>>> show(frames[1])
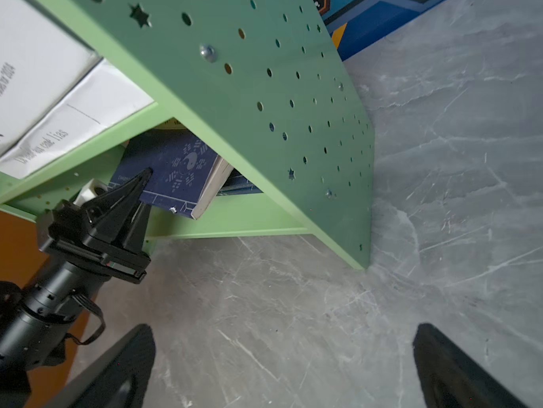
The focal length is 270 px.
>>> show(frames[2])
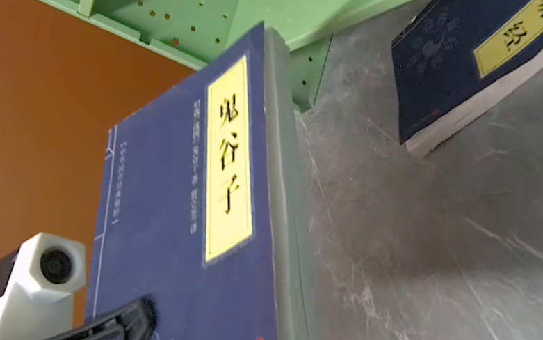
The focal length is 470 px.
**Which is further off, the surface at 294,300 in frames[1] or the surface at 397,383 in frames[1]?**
The surface at 294,300 in frames[1].

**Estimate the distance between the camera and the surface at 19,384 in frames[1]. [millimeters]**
Depth: 252 millimetres.

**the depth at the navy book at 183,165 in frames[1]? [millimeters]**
It's about 268 millimetres away.

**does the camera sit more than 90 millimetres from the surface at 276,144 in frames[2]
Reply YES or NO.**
YES

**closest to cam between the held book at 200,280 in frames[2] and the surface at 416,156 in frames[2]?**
It looks like the held book at 200,280 in frames[2] is nearer.

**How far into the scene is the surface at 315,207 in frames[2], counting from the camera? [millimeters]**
The surface at 315,207 in frames[2] sits about 508 millimetres away.

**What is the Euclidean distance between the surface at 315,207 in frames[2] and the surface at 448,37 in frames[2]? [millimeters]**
It comes to 217 millimetres.

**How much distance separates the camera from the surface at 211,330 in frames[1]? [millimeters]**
It's about 418 millimetres away.

